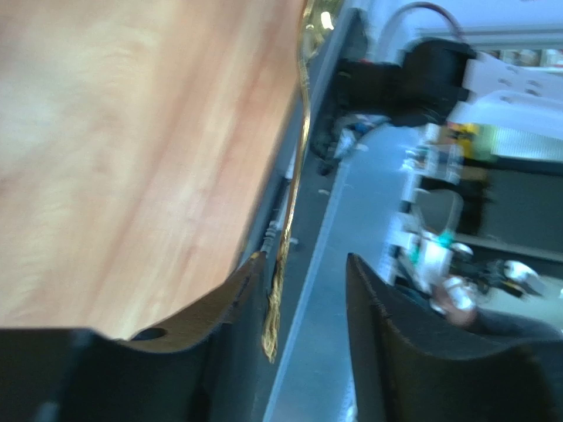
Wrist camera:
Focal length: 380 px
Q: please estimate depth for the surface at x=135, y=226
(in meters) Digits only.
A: 0.259
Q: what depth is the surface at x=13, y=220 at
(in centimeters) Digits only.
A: 19.6
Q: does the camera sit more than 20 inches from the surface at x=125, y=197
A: No
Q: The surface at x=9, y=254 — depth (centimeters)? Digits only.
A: 19.8
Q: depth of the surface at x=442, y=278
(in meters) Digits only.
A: 1.125
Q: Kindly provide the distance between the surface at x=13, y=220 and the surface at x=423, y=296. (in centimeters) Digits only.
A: 115.1
